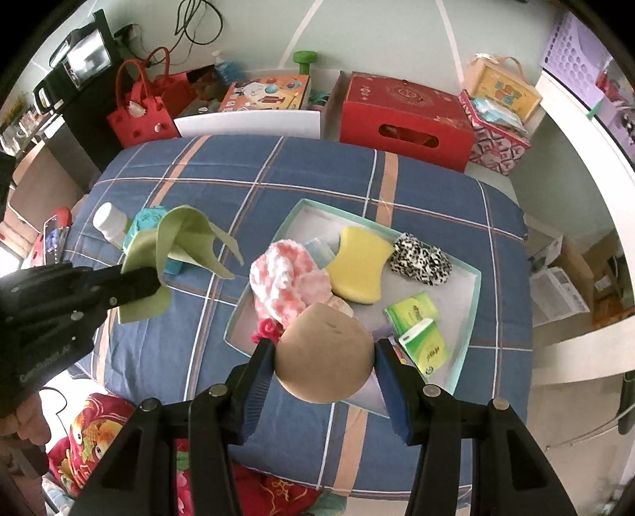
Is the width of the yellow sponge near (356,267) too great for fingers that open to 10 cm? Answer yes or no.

No

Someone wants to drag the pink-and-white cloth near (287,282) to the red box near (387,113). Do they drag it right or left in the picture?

Right

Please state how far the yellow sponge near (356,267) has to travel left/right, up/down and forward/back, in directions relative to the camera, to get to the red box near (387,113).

10.7 cm right; 36.5 cm up; 15.4 cm forward

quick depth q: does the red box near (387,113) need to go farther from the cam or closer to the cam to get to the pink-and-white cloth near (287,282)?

Closer

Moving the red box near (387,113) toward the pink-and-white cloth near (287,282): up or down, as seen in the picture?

Down

